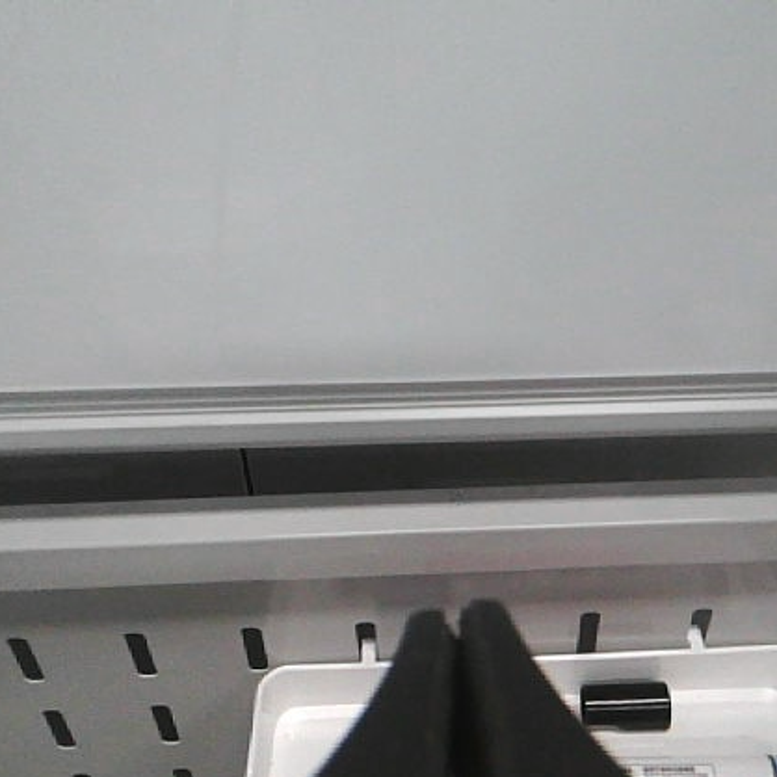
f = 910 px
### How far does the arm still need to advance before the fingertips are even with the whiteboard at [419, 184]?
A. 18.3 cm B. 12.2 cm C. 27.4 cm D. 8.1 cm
B

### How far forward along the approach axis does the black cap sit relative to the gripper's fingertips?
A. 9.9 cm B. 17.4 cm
B

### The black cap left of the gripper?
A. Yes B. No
B

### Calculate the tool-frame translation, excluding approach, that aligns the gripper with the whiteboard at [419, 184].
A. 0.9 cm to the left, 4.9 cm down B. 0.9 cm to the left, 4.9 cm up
B

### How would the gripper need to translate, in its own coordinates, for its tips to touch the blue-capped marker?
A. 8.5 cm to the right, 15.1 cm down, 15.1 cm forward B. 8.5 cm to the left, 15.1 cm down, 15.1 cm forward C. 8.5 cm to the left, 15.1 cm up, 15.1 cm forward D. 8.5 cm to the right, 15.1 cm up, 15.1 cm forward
A

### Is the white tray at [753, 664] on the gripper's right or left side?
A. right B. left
A

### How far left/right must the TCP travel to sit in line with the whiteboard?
0.9 cm to the left

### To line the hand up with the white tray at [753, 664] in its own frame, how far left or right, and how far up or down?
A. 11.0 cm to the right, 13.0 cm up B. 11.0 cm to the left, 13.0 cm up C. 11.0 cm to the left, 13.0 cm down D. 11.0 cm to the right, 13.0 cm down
D

